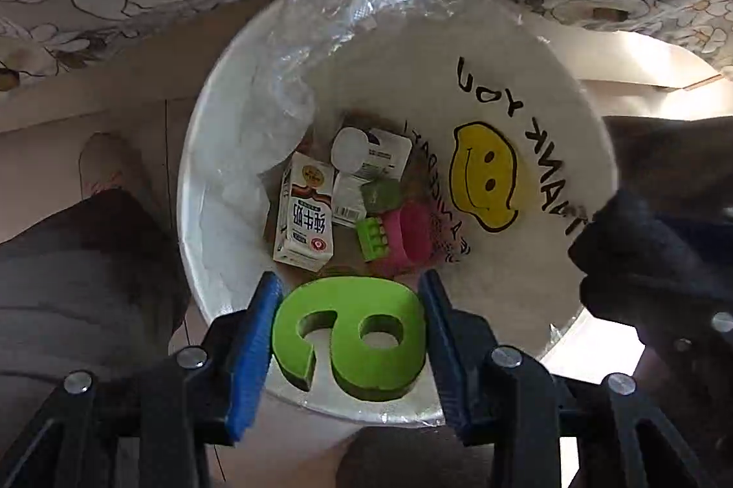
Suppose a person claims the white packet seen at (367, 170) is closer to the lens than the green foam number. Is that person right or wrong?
Wrong
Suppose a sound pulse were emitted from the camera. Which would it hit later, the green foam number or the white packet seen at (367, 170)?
The white packet
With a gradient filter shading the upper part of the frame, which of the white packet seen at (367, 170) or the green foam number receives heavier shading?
The white packet
